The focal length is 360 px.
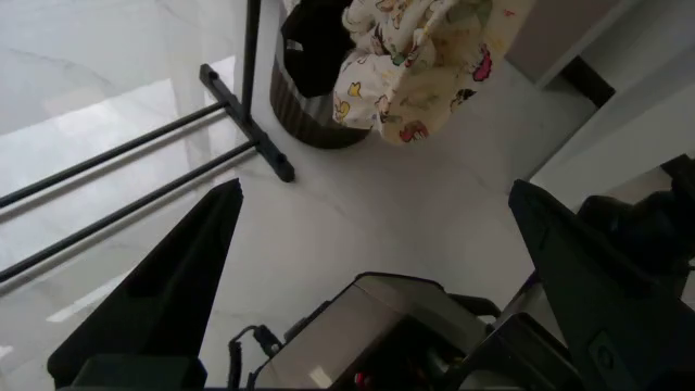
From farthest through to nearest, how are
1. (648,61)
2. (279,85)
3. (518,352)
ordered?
(648,61) > (279,85) > (518,352)

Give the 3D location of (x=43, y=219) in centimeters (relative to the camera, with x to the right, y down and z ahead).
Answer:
(-63.3, 4.9, 74.0)

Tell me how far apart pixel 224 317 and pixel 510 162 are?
3.423 feet

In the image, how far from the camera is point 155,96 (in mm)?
943

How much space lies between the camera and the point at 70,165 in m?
0.804

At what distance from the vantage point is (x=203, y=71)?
38.30 inches

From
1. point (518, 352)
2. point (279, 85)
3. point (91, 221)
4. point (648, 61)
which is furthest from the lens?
point (648, 61)

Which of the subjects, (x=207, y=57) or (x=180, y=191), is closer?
(x=180, y=191)

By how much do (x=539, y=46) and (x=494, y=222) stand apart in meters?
0.818

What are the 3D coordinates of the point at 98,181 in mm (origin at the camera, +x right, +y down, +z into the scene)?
(-564, -35, 805)

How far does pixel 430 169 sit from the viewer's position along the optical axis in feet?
3.660

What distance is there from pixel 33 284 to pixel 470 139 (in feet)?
4.075

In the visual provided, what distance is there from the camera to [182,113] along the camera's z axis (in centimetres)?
94.5

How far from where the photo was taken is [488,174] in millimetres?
1179

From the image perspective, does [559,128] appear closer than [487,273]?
No

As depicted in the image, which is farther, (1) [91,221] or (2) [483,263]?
(2) [483,263]

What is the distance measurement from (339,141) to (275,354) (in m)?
0.609

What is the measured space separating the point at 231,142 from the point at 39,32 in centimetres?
57.8

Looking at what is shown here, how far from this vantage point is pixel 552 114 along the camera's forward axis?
56.07 inches

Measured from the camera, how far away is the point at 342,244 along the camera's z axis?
91.5cm

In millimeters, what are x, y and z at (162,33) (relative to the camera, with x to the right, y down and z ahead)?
(-538, -487, 1040)

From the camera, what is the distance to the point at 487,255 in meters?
1.027

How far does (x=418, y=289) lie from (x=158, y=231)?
0.583 m
